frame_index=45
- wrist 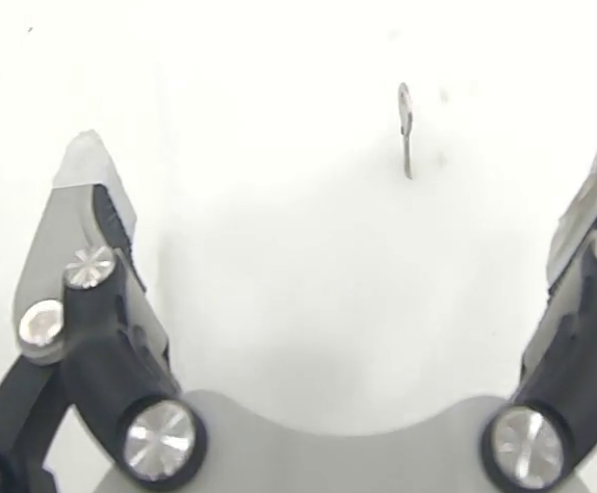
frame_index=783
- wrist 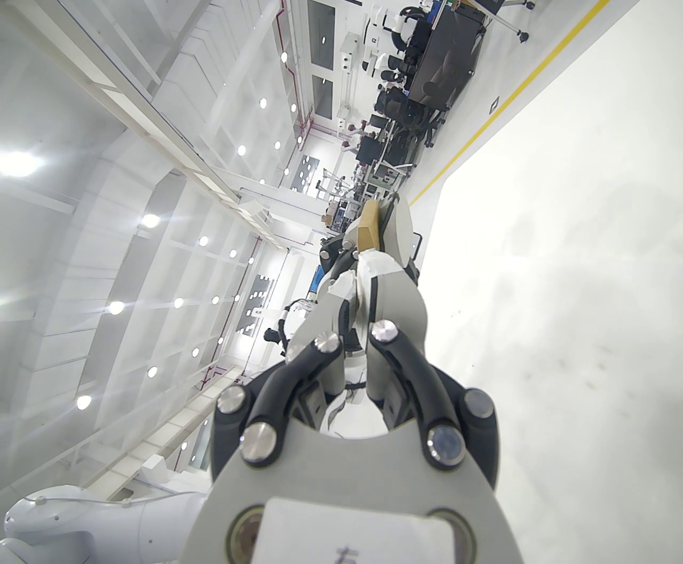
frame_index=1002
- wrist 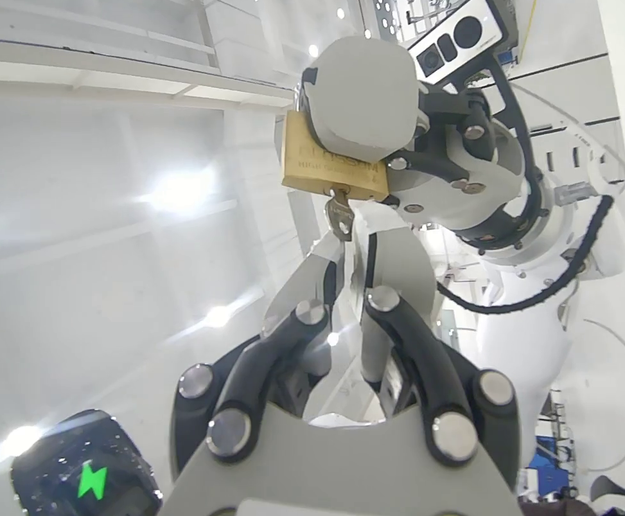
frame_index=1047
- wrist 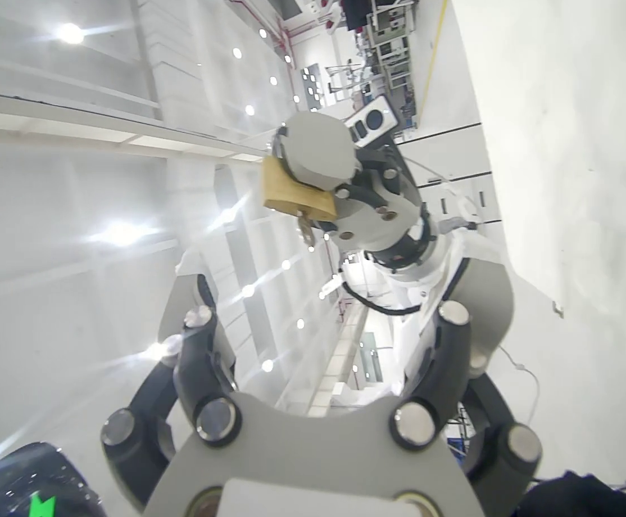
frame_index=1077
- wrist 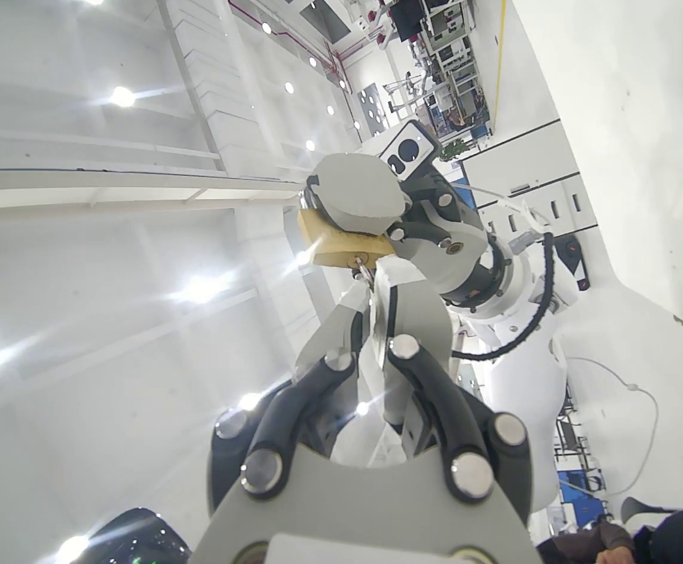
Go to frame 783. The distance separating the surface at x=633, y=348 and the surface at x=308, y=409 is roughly 9.3 inches.
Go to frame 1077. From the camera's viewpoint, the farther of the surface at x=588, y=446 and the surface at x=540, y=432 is the surface at x=588, y=446.
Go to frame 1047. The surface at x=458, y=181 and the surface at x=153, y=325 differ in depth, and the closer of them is the surface at x=458, y=181.
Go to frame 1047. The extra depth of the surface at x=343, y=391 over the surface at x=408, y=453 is 244.1 inches.
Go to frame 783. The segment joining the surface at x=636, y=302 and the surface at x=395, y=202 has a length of 7.8 inches.
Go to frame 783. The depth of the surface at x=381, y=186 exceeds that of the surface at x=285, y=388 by 244.7 inches.
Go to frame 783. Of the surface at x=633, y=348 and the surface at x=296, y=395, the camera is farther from the surface at x=633, y=348.
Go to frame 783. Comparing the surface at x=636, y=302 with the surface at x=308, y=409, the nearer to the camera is the surface at x=308, y=409.
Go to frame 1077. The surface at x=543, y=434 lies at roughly 14.2 inches from the camera.
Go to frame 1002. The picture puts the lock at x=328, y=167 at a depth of 5.5 inches.
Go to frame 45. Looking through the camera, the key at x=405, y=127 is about 7.3 inches away.
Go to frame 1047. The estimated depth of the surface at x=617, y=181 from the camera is 8.3 inches.
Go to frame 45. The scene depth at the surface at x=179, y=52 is 7.9 inches.
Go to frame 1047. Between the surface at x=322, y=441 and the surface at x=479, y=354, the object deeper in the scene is the surface at x=479, y=354.
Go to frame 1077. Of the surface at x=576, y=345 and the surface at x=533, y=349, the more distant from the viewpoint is the surface at x=576, y=345.
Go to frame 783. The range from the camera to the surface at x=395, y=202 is 8.9 inches.
